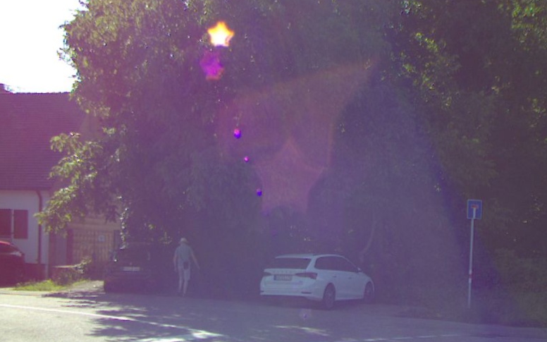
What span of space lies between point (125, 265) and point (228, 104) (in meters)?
5.58

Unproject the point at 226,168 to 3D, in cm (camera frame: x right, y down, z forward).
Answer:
(-118, -4, 1790)

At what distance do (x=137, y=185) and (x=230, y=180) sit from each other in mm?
4960

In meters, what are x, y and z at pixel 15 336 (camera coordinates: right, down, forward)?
(-4.01, 2.46, 10.70)

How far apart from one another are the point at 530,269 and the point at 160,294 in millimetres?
10935

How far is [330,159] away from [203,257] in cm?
651

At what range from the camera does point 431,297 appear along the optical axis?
20.1 meters

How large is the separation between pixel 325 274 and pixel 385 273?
5544mm

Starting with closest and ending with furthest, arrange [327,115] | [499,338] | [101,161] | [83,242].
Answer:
[499,338] → [327,115] → [101,161] → [83,242]

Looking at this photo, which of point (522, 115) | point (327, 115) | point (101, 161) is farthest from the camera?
point (522, 115)

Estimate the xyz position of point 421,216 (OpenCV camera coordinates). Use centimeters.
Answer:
(470, 140, 2202)

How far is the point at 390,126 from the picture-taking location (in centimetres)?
2060

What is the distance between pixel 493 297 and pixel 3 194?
2085 cm

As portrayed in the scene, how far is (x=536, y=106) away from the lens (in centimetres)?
2723

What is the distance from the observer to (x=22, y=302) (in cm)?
1593

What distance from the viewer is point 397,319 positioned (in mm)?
15057

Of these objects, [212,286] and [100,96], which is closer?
[100,96]

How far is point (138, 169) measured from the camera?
70.9ft

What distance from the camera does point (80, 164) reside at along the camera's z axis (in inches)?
827

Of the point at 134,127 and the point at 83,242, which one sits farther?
the point at 83,242

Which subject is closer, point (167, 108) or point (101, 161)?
point (167, 108)

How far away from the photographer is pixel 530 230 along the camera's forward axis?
25.9m

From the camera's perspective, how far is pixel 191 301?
17.7 meters
